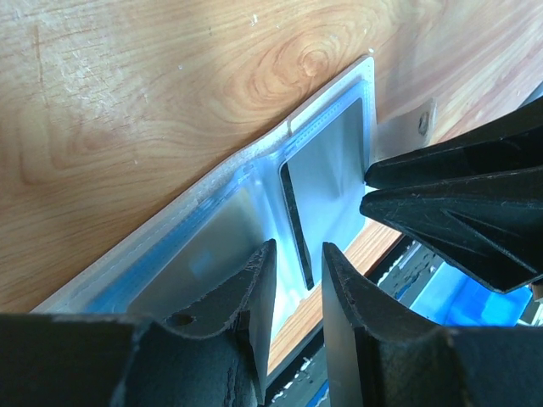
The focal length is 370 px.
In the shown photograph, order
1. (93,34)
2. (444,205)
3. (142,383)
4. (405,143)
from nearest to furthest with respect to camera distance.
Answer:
(142,383) < (93,34) < (444,205) < (405,143)

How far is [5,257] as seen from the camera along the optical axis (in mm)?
89

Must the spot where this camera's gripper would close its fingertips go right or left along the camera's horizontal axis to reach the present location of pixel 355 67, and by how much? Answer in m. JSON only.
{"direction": "right", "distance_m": 0.024}

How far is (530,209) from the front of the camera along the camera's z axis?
0.442 feet

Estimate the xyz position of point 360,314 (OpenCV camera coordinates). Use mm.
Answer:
(19, 24, 78)

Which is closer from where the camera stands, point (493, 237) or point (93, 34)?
point (93, 34)

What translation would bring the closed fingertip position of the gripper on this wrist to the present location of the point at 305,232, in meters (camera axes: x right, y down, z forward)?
(0.005, -0.006, 0.018)

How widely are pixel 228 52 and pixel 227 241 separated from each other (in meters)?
0.062

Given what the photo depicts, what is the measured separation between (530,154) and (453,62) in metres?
0.108

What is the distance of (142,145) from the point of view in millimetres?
101

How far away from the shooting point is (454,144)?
0.161 meters

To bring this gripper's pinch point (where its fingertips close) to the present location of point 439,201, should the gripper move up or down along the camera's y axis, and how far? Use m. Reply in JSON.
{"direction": "up", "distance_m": 0.020}

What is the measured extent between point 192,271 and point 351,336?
0.240 feet

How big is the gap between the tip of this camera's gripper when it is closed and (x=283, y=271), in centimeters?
2.1

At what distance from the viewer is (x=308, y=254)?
175 millimetres

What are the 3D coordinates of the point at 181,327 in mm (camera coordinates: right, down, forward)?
(-16, 23, 69)

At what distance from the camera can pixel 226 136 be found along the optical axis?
0.395 ft

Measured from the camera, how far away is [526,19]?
0.313 m

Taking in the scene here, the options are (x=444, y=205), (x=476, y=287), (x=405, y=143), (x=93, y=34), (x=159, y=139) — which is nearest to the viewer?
(x=93, y=34)

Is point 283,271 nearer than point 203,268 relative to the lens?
No

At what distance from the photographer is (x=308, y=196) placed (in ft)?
0.516

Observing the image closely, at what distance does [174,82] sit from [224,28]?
2.1 cm

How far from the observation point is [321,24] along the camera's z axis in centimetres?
13.1

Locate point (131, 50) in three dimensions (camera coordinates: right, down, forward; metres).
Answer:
(-0.033, -0.036, 0.089)

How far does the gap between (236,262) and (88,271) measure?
0.172ft

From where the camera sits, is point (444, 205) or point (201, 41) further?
point (444, 205)

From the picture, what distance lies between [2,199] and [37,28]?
3.7 centimetres
